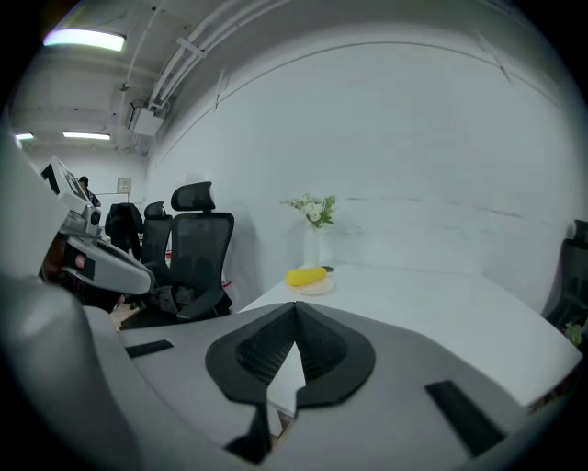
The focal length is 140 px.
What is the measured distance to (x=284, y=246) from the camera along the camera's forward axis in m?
0.829

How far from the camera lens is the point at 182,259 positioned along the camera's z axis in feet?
2.698

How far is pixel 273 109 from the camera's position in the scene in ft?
2.501

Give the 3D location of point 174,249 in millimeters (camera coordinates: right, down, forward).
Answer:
(-916, 110, 843)

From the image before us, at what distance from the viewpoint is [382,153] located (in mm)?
538

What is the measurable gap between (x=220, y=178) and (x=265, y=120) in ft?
1.920

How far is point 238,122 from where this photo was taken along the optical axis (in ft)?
3.002

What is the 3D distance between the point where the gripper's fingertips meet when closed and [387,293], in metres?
0.409

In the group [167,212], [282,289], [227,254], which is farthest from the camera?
[167,212]

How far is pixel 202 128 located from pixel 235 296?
1.838 meters

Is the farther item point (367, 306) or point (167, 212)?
point (167, 212)

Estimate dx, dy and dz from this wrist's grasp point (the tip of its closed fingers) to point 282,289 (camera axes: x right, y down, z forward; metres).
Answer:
(-0.037, 0.120, 0.319)

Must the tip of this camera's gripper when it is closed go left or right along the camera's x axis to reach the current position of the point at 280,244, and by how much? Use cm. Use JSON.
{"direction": "left", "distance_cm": 8.7}

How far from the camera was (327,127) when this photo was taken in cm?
63.5

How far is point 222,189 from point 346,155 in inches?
38.21

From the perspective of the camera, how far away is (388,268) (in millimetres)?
567

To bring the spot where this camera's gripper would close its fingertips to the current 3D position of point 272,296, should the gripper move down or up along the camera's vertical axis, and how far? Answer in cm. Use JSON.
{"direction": "down", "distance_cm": 12.5}

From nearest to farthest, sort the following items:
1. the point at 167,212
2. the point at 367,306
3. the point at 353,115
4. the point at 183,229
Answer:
the point at 367,306
the point at 353,115
the point at 183,229
the point at 167,212

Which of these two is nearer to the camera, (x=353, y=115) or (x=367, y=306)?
(x=367, y=306)

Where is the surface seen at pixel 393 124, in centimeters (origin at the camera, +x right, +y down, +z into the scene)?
(47.7, -54.1, 48.7)

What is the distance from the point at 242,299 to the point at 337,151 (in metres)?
1.260

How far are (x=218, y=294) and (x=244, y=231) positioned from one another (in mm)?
512

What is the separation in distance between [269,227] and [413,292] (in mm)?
786

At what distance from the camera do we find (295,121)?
2.331 feet

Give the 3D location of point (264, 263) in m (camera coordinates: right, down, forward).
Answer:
(-0.216, 0.192, 0.914)

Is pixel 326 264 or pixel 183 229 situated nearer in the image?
pixel 326 264

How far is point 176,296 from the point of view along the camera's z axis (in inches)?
24.61
